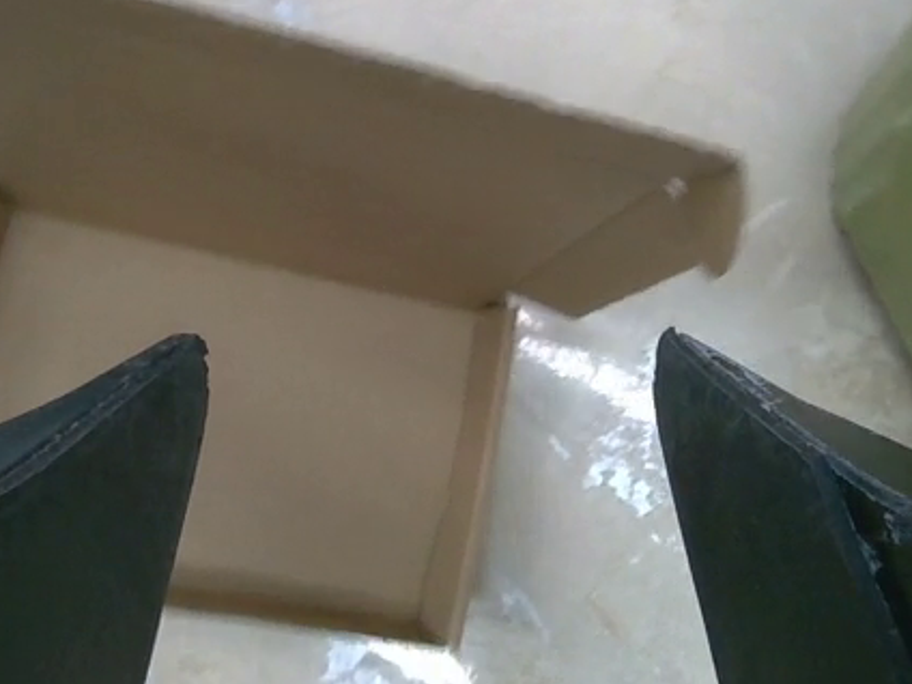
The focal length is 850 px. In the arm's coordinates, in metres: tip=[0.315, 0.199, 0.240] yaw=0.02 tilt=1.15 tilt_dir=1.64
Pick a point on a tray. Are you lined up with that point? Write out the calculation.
Tray: at (246, 409)
Going straight down, the gripper lands at: (485, 425)
Error right in the image ≈ -0.096 m
Error up in the image ≈ 0.007 m
Image right, in the arm's axes = (cos(yaw), sin(yaw)) = (cos(0.02), sin(0.02)) = (1.000, 0.020)
Image up, in the arm's axes = (-sin(yaw), cos(yaw)) = (-0.020, 1.000)
Move = error right × image right + error up × image up = -0.096 × (1.000, 0.020) + 0.007 × (-0.020, 1.000) = (-0.096, 0.005) m
New position = tip + move = (0.315, 0.199) + (-0.096, 0.005) = (0.219, 0.204) m
Distance to move = √((-0.096)² + 0.005²) = 0.096 m
Lined up (within 0.02 m)? 0.096 ≥ 0.02, so no
